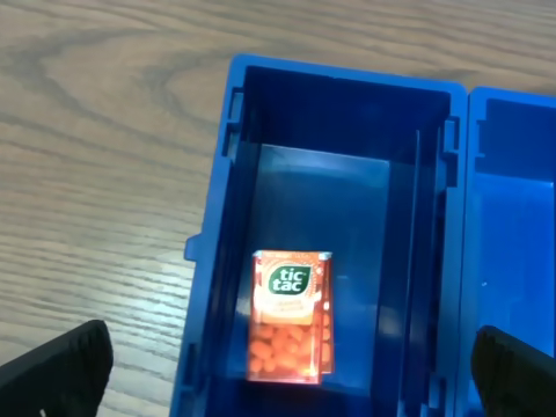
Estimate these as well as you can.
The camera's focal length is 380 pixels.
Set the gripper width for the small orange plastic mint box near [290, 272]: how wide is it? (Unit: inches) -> 1.3in
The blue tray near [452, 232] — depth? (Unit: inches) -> 5.5in
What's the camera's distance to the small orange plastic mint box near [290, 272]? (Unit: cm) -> 17.8cm
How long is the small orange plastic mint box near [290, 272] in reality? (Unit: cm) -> 5.8cm
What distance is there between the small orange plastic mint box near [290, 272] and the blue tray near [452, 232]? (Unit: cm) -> 7.4cm
